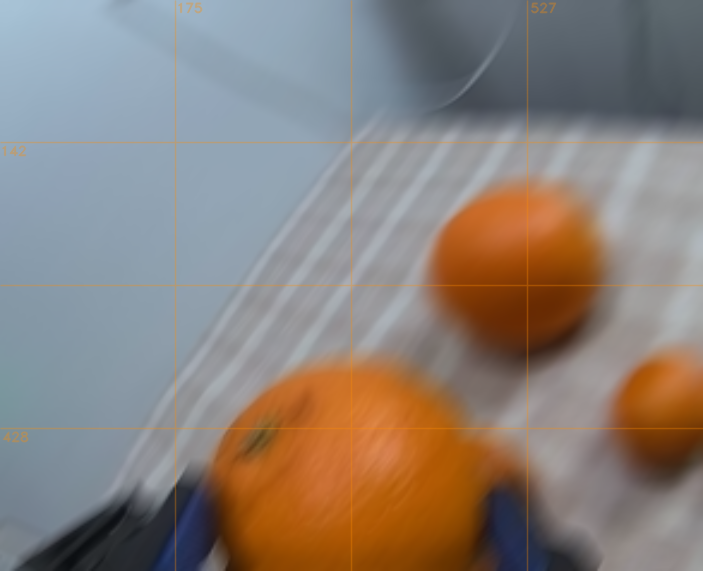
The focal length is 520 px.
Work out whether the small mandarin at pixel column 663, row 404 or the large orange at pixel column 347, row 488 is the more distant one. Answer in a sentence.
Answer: The small mandarin is farther.
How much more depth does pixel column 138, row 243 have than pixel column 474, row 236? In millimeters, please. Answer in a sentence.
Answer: That's about 162 millimeters.
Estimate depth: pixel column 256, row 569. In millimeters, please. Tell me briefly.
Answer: 97 millimeters or so.
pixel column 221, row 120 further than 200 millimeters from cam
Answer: Yes
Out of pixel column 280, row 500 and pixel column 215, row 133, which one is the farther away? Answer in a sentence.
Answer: Pixel column 215, row 133 is further.
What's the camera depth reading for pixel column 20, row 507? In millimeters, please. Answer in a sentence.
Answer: Pixel column 20, row 507 sits about 317 millimeters away.
